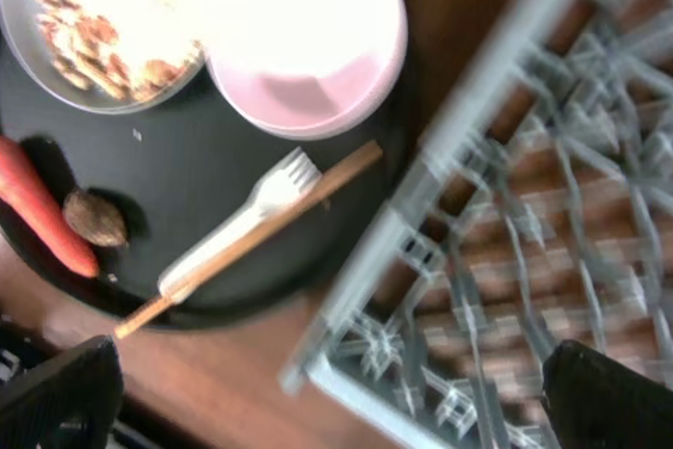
Could you work out how far sideways the hand needs to shift to line up with the carrot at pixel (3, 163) in metres?
Answer: 0.255m to the left.
how far to the shallow black tray at pixel (174, 159) from the fingertips
Answer in metres.
Answer: ~0.285m.
Moving forward 0.5m along where it's aimed, does the hand stay short of the carrot?
Answer: No.
